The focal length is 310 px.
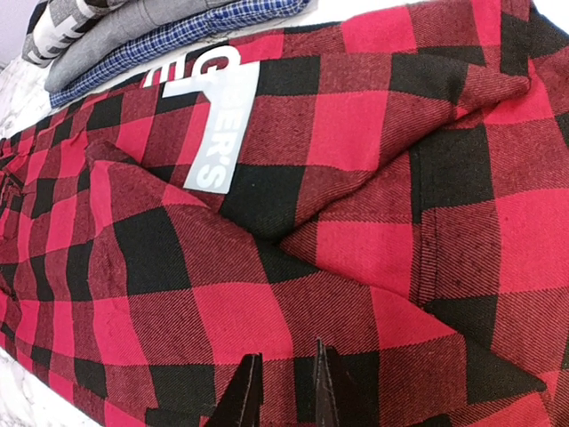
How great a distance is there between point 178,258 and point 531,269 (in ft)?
0.48

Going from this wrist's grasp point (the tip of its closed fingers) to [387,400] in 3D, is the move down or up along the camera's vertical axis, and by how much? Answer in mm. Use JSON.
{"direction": "down", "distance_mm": 23}

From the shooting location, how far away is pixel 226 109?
0.523 ft

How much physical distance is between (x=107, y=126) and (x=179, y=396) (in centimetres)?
18.8

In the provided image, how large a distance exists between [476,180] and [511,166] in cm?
1.8

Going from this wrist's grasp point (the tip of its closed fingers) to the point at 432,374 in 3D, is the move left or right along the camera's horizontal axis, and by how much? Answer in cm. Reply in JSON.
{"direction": "right", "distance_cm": 5.8}

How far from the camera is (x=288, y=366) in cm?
11.3

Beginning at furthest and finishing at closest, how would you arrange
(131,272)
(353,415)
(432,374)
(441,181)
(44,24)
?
1. (44,24)
2. (131,272)
3. (441,181)
4. (432,374)
5. (353,415)

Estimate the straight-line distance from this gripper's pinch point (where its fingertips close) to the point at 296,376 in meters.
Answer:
0.03

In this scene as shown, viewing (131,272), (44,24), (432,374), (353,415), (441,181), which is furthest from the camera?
(44,24)

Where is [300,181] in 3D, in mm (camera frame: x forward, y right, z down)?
(133, 10, -13)

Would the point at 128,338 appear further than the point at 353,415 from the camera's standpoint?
Yes

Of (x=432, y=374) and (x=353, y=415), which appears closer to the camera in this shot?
(x=353, y=415)

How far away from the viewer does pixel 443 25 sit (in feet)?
0.40

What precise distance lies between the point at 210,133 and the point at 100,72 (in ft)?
0.52

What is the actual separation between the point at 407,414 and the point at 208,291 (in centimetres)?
9.9

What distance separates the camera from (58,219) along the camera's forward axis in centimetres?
19.7

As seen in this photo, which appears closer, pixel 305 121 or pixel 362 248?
pixel 362 248

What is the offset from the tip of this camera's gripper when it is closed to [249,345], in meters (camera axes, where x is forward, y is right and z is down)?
(0.027, -0.013, 0.005)

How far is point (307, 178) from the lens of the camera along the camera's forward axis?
0.13 metres

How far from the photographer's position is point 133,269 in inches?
5.39

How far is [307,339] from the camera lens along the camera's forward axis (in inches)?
4.47

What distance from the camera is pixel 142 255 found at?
134 mm

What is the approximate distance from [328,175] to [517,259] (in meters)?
0.09

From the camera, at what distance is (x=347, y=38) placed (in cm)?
14.0

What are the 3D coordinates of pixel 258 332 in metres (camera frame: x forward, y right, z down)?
(0.120, -0.008, 0.050)

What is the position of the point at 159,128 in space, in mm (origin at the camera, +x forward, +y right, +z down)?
(179, -74, -52)
